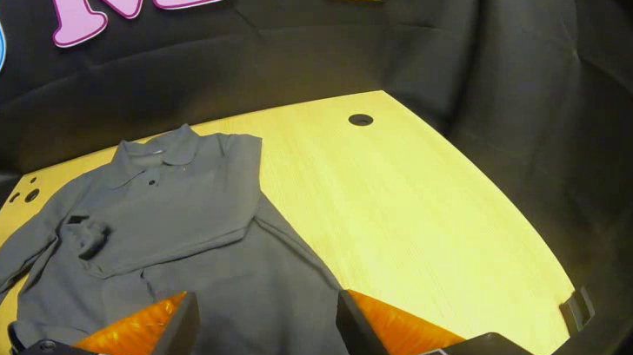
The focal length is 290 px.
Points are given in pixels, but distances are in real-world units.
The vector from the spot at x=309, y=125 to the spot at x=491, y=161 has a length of 51 cm.
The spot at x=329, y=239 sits 37 cm from the camera.
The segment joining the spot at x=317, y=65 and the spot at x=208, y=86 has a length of 26 cm.
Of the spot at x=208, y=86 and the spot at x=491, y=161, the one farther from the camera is the spot at x=491, y=161.
